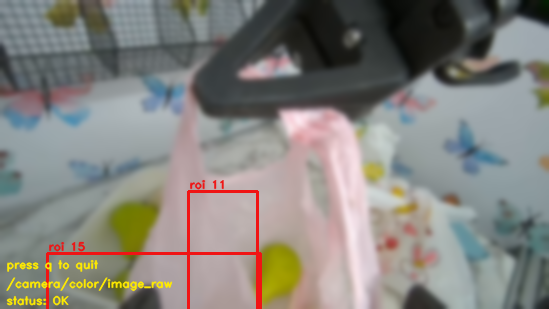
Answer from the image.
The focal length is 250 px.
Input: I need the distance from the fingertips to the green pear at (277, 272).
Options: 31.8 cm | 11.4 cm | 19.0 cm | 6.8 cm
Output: 31.8 cm
